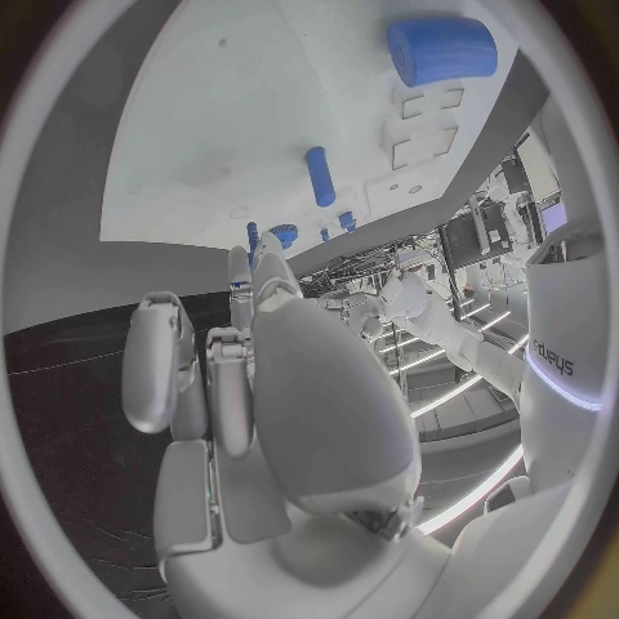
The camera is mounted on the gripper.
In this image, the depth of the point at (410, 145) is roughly one hundred nine millimetres.
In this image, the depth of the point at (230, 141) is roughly ninety-three millimetres.
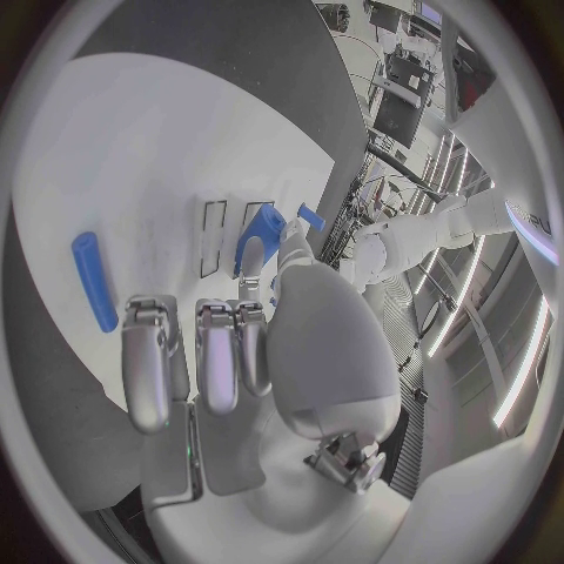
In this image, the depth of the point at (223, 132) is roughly eighty-six millimetres.
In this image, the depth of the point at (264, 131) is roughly one hundred twelve millimetres.
